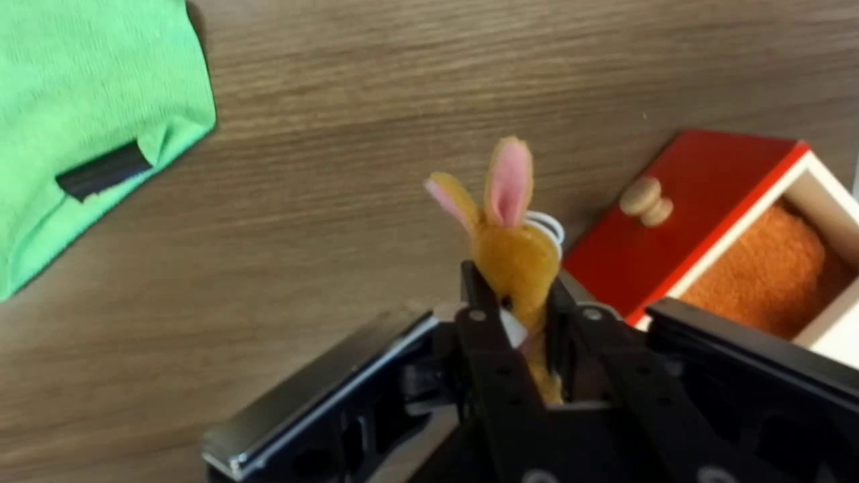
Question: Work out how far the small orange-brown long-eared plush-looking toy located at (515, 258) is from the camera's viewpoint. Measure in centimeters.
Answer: Its depth is about 15 cm.

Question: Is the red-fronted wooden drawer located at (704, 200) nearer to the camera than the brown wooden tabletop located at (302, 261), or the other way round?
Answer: Pretty sure it's the red-fronted wooden drawer.

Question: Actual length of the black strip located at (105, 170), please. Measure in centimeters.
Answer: I'd guess 5 cm.

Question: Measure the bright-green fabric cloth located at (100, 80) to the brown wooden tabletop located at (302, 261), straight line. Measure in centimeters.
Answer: roughly 15 cm

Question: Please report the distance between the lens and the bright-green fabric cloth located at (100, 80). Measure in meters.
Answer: I'd estimate 0.26 m.

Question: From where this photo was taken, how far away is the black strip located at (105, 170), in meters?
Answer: Roughly 0.28 m from the viewpoint.

